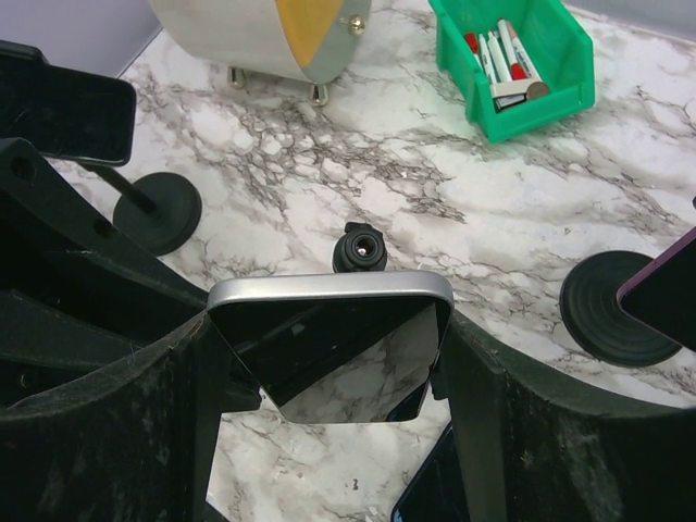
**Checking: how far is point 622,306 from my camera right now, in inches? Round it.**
10 in

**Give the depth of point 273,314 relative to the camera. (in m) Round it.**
0.12 m

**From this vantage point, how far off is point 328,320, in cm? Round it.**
13 cm

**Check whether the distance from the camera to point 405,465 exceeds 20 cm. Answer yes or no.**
Yes

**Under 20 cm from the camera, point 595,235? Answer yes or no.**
No

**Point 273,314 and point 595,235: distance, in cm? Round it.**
42 cm

